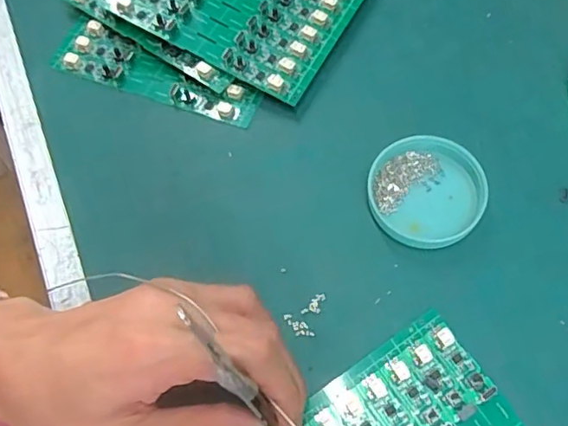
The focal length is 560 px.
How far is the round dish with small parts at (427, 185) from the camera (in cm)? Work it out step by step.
Edges: (367, 192), (488, 192)
Physical span ≈ 6.8 cm
Apparent span = 488 − 367 = 121 px
Distance from the camera = focal length × physical span ÷ apparent span = 560 × 6.8 ÷ 121 = 31.5 cm
